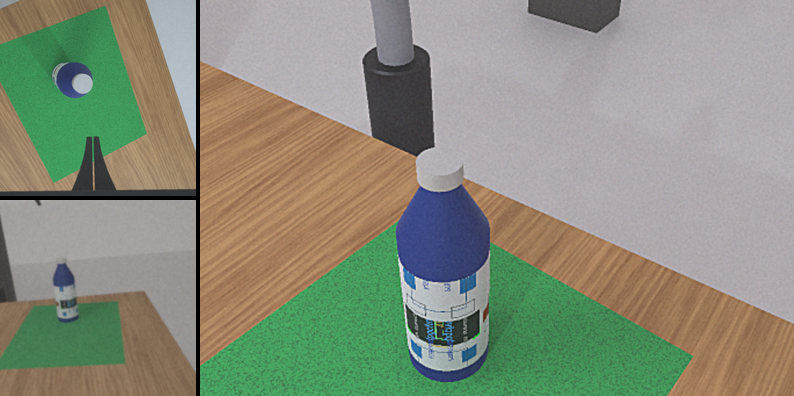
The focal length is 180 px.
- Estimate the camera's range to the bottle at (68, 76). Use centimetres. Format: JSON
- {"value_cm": 30.0}
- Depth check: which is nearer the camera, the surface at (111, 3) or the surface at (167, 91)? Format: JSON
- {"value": "surface at (111, 3)"}
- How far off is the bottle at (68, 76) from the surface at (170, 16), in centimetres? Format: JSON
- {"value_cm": 140.5}
